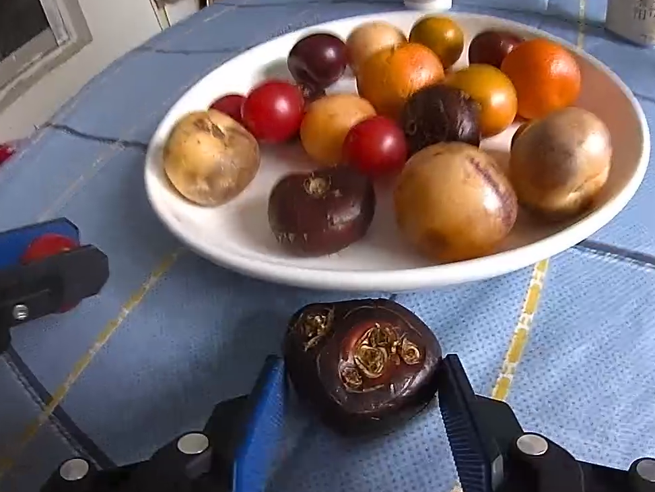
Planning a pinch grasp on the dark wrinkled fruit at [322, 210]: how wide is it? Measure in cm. 4.1
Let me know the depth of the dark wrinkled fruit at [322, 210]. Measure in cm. 14.9
